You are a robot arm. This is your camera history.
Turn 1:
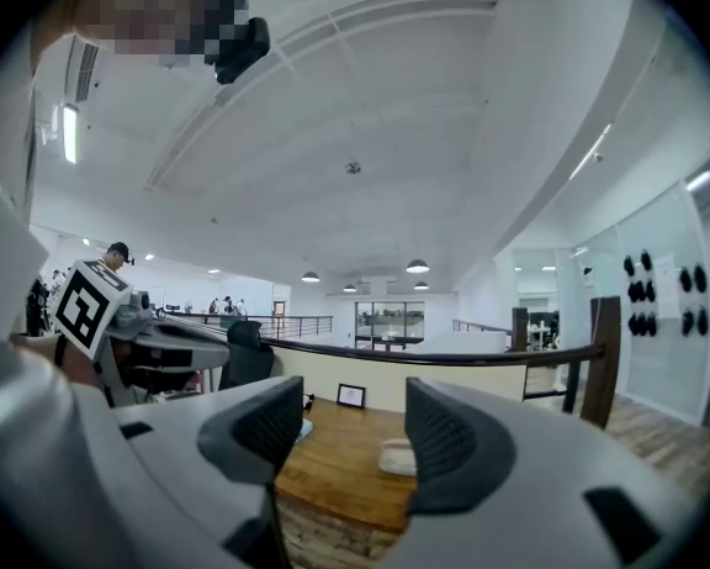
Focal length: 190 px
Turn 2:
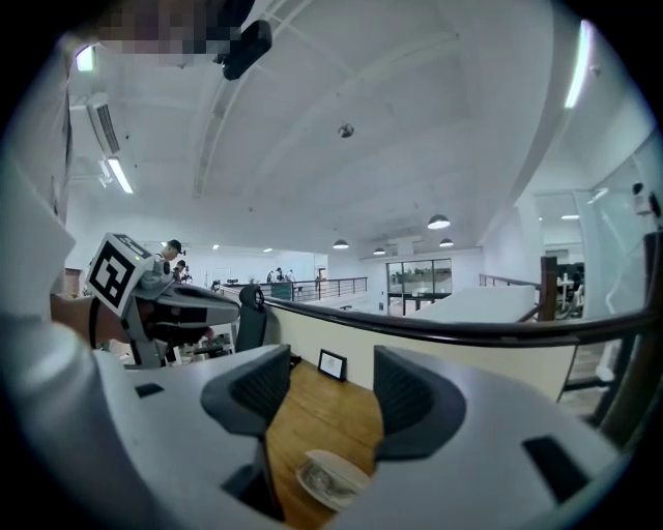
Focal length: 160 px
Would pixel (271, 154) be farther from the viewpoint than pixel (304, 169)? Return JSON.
{"answer": false}

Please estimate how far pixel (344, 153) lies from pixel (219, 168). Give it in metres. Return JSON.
{"answer_m": 2.71}

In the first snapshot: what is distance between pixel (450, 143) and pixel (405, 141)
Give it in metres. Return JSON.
{"answer_m": 0.69}

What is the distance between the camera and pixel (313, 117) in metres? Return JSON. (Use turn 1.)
{"answer_m": 1.90}

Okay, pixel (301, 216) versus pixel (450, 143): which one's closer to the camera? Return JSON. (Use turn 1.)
{"answer": "pixel (450, 143)"}

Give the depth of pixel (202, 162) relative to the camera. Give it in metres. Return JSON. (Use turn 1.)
{"answer_m": 2.33}

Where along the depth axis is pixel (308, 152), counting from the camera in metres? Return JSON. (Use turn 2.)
{"answer_m": 2.64}

